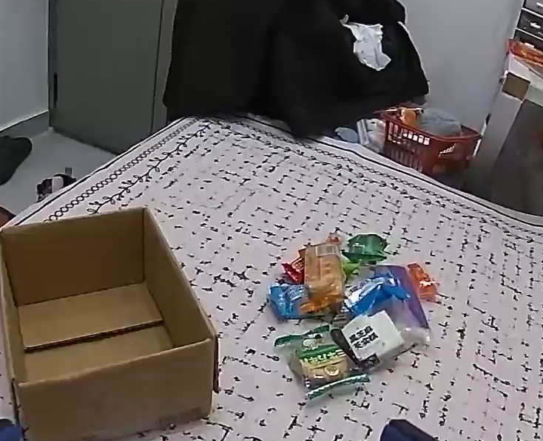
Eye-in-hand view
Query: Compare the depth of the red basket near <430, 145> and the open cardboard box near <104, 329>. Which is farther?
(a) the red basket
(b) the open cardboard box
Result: a
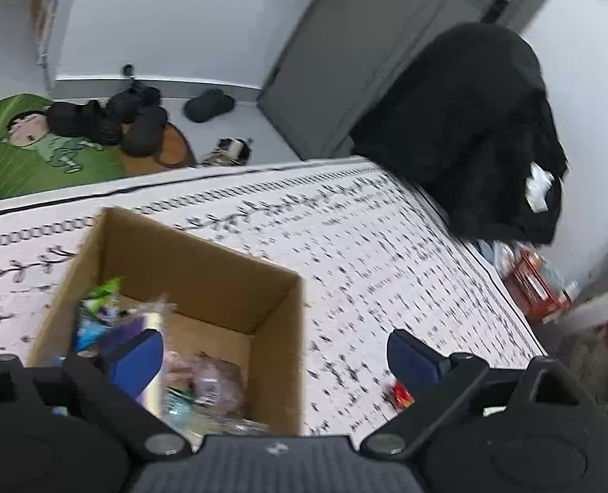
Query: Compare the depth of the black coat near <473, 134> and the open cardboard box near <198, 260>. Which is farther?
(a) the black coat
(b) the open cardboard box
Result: a
